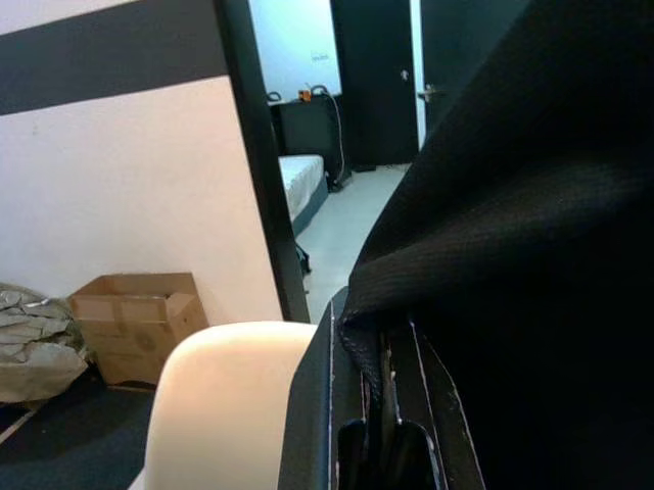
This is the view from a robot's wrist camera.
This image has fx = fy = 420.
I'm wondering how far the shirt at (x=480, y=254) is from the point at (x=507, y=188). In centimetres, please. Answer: 1.2
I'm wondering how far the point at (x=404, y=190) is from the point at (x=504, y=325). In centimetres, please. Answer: 3.7
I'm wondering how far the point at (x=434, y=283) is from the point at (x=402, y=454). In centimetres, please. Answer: 2.8
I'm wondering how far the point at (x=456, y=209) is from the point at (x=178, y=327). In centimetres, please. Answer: 132.6
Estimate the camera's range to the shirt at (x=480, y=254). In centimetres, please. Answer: 6.6
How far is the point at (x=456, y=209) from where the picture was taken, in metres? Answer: 0.072
